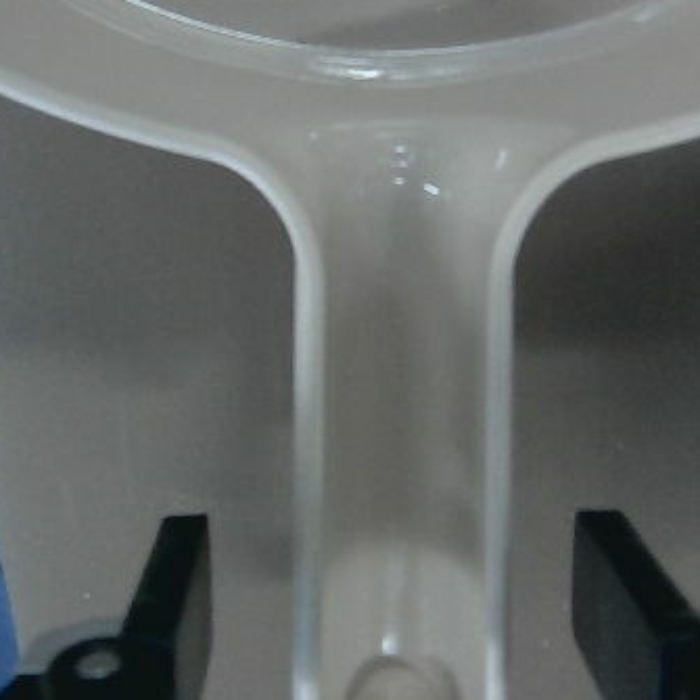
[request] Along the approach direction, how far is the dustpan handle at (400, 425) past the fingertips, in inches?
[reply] approximately 0.3 inches
